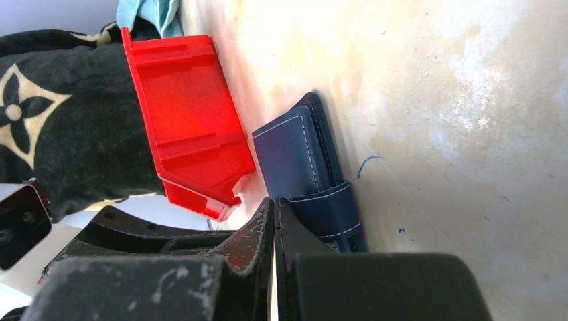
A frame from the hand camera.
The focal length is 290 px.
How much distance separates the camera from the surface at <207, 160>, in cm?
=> ~24.0 cm.
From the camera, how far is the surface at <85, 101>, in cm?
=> ~45.9 cm.
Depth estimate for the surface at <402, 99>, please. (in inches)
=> ~3.5 in.
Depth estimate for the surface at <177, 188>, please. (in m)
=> ~0.326 m.
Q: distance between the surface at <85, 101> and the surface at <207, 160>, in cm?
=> ~35.0 cm.
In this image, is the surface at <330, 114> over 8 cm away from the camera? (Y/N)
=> Y.
